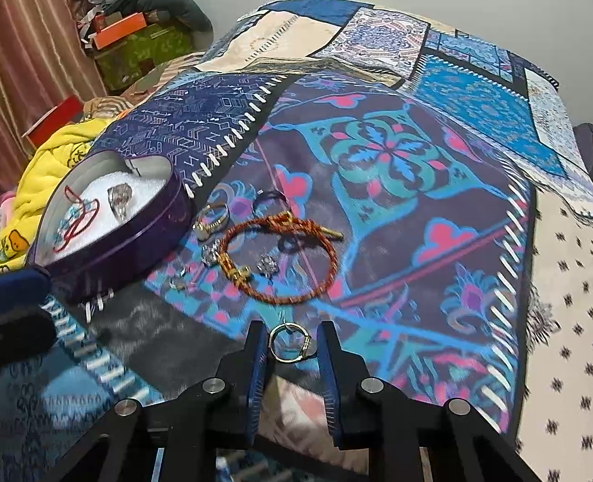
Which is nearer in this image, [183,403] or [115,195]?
[183,403]

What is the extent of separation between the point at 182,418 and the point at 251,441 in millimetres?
19

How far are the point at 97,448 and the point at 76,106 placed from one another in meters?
1.347

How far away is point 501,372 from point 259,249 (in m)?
0.136

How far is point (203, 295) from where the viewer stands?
138 millimetres

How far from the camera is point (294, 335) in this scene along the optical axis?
12.3 cm

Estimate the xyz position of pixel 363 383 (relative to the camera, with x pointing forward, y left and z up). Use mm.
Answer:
(75, -20, -41)

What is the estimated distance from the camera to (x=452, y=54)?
1.370 feet

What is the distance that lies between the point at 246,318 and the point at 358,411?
7.5 centimetres

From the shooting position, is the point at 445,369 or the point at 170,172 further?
the point at 170,172

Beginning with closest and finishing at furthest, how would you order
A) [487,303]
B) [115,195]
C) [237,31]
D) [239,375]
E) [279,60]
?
[239,375] → [487,303] → [115,195] → [279,60] → [237,31]

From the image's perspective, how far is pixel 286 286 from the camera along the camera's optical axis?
5.57 inches

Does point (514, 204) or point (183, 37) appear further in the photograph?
point (183, 37)

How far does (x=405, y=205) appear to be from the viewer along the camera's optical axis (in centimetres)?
14.9

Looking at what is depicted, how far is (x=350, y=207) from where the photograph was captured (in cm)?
15.7

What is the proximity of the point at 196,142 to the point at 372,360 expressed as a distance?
0.189 meters

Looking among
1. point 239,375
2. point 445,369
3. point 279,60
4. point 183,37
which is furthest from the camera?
point 183,37

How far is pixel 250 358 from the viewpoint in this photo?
0.296 ft

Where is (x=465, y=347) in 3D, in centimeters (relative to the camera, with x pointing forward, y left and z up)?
(10.7, -7.7, -4.6)

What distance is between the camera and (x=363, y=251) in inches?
5.81

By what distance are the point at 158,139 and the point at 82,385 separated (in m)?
0.191

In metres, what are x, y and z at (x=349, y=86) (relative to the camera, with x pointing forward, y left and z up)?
(0.214, -0.045, 0.130)

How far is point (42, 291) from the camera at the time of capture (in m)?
0.081
